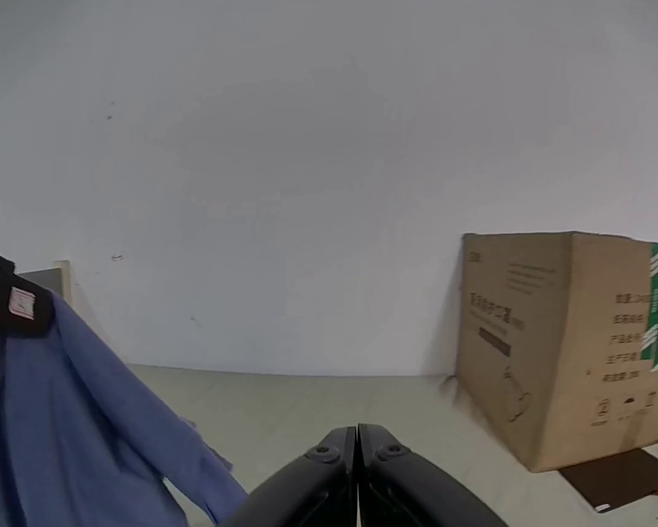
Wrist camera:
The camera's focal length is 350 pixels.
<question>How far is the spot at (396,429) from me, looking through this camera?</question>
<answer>30.6 inches</answer>
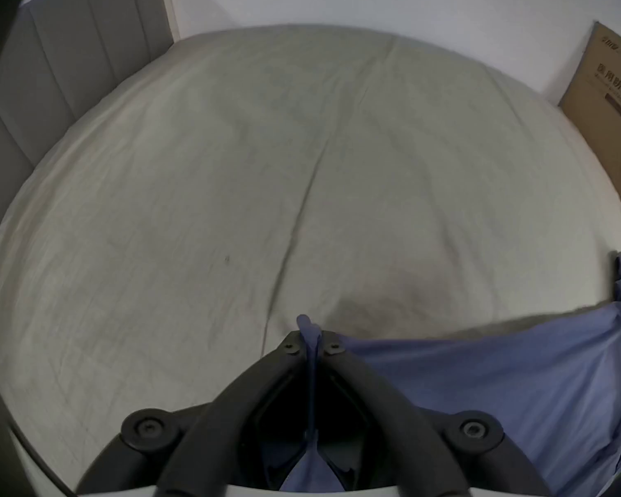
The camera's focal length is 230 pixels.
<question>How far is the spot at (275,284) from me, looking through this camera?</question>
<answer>5.6 inches</answer>
